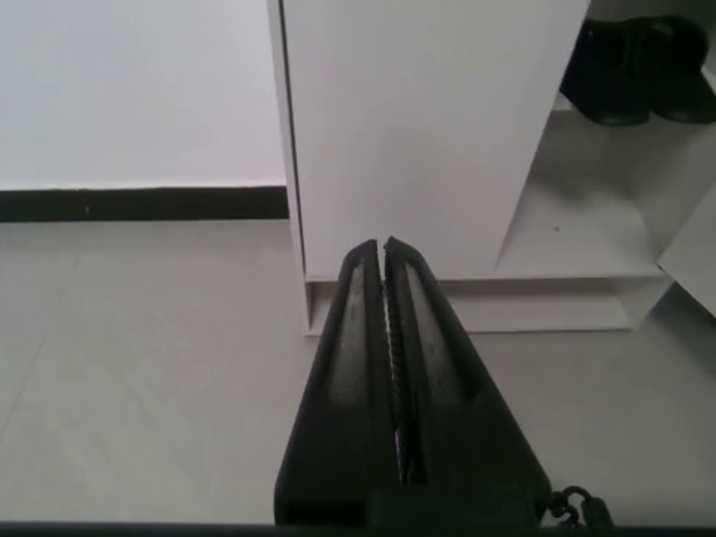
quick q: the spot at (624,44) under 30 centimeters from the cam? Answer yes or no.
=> no
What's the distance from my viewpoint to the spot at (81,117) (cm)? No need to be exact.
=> Around 60 centimeters.
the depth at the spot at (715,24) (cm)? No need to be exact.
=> Looks like 48 centimeters.
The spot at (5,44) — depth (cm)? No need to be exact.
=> I'd estimate 54 centimeters.
